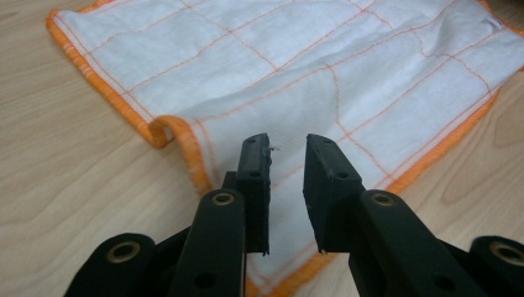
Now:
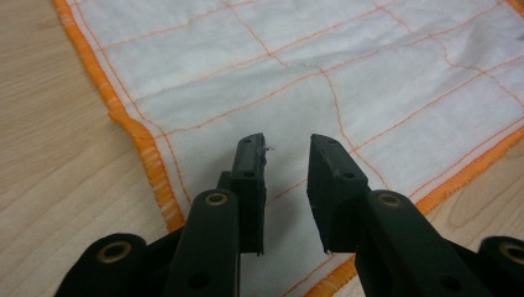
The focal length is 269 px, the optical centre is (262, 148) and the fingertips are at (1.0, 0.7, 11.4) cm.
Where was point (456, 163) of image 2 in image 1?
[434, 138]
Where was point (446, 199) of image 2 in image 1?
[427, 169]
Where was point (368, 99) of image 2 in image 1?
[360, 92]
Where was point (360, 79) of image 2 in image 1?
[357, 74]
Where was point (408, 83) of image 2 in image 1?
[390, 77]
